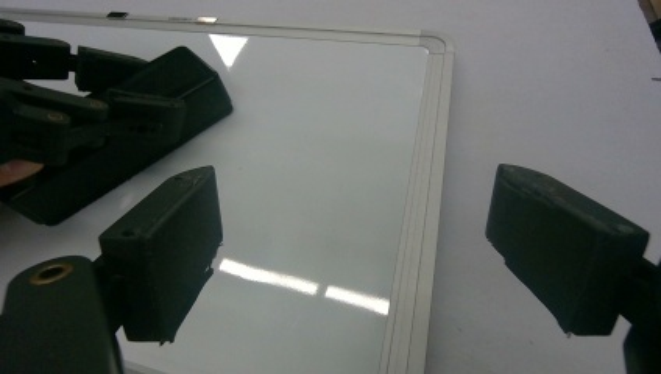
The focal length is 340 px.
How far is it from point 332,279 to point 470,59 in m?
0.19

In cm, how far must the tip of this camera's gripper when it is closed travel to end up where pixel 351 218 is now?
6.2

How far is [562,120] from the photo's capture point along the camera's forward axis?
205mm

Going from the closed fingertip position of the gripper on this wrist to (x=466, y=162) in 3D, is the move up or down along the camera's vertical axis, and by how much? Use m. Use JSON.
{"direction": "up", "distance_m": 0.020}

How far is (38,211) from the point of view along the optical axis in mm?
175

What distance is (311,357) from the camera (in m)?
0.14

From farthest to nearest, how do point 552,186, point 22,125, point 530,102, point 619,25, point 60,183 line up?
point 619,25 > point 530,102 > point 60,183 > point 22,125 > point 552,186

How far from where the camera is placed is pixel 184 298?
3.01 inches

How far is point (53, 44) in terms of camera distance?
0.18 metres

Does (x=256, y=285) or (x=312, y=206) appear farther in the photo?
(x=312, y=206)

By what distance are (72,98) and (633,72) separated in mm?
324

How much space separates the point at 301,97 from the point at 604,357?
0.20 metres

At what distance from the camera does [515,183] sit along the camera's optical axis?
0.280ft

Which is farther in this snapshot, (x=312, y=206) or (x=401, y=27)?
(x=401, y=27)

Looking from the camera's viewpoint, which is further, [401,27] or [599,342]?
[401,27]

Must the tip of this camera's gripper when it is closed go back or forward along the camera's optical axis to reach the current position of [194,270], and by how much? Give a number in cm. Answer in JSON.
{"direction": "back", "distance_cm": 3.2}

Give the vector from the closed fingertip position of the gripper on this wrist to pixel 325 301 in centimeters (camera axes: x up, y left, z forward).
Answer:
(-4.5, 1.1, 3.8)

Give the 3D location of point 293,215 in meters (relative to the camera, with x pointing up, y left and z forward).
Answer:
(-0.015, 0.019, 0.177)

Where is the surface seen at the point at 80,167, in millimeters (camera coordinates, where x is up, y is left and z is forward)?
(10, 130, 175)

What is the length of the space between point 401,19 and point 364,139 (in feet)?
0.46

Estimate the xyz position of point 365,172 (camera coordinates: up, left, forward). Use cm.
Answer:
(0.8, -2.0, 18.9)

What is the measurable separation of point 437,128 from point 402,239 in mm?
74

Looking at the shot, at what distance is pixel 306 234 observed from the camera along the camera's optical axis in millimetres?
170

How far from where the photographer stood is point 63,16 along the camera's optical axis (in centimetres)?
31.3

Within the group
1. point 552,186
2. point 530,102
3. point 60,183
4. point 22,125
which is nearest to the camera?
point 552,186

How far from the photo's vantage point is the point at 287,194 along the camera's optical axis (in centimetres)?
18.5

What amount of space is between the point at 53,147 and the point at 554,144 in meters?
0.25
